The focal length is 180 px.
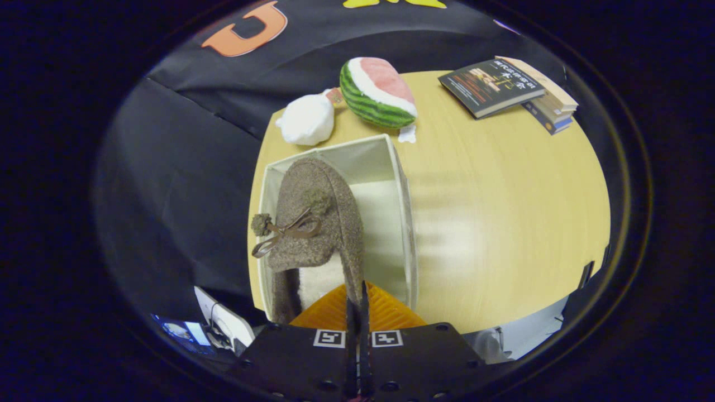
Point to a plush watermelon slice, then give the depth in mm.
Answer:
(378,92), 283 mm

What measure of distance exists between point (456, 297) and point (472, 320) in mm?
83

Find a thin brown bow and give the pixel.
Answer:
(290,231)

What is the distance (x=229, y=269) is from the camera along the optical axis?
695mm

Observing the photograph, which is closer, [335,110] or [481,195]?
[481,195]

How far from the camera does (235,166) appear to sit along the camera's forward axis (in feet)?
2.375

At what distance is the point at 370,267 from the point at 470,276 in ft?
0.623

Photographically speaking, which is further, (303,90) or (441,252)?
(303,90)

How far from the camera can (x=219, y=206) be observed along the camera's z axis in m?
0.663

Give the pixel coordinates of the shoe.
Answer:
(313, 223)

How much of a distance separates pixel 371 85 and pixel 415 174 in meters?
0.229

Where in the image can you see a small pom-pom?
[261, 223]

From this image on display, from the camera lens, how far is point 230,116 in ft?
1.938

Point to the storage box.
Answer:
(403, 211)

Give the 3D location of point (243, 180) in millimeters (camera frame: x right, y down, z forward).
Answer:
(-620, -144, 784)

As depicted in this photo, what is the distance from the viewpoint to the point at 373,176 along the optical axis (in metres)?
0.317

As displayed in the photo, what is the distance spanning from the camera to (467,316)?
23.0cm

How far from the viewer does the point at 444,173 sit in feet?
1.065

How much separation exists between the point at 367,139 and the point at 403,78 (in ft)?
1.555

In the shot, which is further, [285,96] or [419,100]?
[285,96]

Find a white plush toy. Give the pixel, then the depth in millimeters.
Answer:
(306, 120), 355 millimeters

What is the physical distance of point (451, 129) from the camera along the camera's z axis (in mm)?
343

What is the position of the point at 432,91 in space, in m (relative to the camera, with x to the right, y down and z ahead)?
(0.201, -0.372, 0.387)
